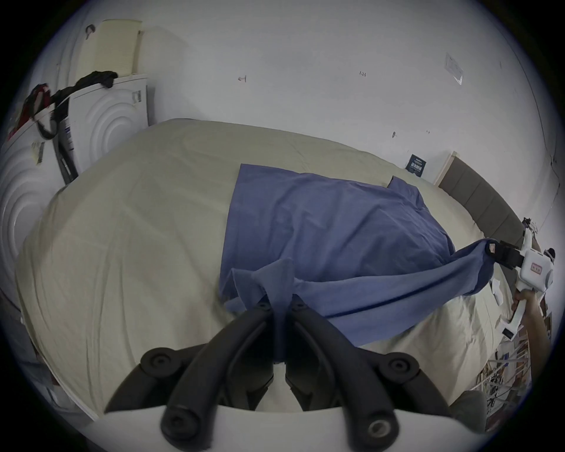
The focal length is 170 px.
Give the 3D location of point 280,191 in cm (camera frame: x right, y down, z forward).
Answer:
(-0.5, -7.1, 33.0)

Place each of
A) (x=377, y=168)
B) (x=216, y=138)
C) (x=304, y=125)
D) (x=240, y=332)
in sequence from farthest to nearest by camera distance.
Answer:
(x=304, y=125) → (x=377, y=168) → (x=216, y=138) → (x=240, y=332)

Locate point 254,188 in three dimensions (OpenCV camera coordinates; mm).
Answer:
(-57, -75, 323)

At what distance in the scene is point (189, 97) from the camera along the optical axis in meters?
0.71

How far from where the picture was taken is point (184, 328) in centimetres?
14.1

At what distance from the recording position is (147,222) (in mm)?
222

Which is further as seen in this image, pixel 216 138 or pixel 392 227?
pixel 216 138

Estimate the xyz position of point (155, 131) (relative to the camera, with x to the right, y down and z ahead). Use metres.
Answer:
(-0.587, -0.439, 0.539)

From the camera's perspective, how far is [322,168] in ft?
1.60

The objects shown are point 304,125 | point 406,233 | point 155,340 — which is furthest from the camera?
point 304,125

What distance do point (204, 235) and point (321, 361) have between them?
0.745ft

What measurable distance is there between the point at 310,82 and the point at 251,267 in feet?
3.20

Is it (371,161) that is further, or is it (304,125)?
(304,125)

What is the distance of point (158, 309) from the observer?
14.5 cm

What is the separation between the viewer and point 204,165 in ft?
1.22

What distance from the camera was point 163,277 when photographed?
17.3cm

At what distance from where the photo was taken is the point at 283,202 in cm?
31.0

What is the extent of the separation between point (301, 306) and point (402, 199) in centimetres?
50.7

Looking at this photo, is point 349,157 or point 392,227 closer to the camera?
point 392,227

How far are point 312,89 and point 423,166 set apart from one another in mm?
994

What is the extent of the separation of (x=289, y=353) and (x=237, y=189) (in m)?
0.29

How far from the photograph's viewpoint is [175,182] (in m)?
0.30

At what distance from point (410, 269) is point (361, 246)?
123 mm
